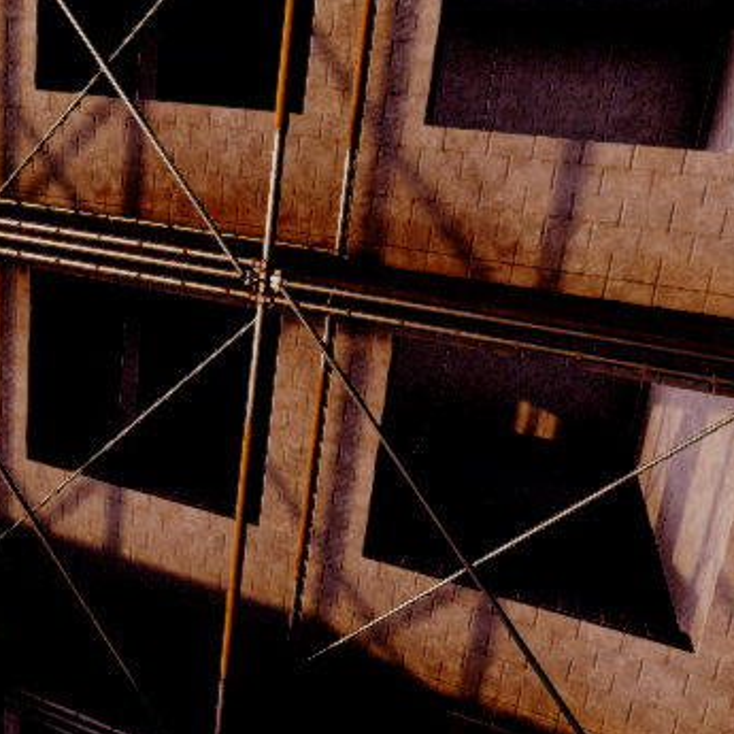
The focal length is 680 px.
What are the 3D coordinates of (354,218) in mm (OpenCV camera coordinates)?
(-124, -1328, 5951)

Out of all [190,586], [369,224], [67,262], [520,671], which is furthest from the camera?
[190,586]

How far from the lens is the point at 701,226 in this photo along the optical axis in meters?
5.26

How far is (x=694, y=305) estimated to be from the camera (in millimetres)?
5388

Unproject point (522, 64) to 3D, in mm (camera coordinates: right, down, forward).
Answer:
(2872, -5668, 12626)

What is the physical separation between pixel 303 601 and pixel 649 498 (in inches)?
264

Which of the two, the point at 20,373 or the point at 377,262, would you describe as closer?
the point at 377,262

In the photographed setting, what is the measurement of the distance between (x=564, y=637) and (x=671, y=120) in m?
9.71

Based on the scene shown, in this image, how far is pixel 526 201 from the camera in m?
5.54

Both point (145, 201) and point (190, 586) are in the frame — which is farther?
point (190, 586)

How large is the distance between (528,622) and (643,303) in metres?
3.00

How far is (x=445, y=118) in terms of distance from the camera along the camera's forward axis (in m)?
13.2

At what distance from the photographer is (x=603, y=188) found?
5371 mm

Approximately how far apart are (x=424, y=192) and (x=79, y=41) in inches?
188

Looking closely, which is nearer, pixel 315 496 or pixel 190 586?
pixel 315 496

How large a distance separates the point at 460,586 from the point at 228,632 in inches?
91.0

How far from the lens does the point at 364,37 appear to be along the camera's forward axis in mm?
5341

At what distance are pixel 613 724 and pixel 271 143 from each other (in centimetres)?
599

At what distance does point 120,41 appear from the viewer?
1398 centimetres

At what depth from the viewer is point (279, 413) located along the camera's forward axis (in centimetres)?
657

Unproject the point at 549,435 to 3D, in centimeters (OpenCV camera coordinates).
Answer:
(363, 132, 1400)

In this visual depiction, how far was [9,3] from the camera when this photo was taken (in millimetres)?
6417

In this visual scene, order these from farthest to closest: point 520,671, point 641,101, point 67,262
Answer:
point 641,101 > point 520,671 > point 67,262
